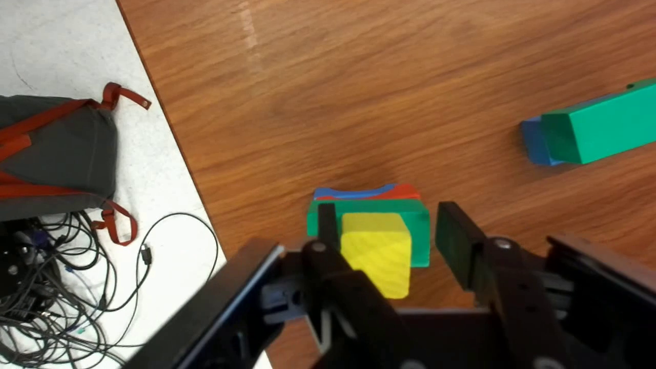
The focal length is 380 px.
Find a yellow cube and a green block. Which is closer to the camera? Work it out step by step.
Yellow cube: pixel (376, 240), depth ≈ 15.6 cm
Green block: pixel (602, 127), depth ≈ 19.5 cm
Comparison: 15.6 < 19.5
Answer: yellow cube
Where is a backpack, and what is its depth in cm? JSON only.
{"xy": [58, 129], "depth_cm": 89.6}
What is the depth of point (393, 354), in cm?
7.3
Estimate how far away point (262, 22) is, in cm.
25.3
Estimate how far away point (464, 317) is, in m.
0.096
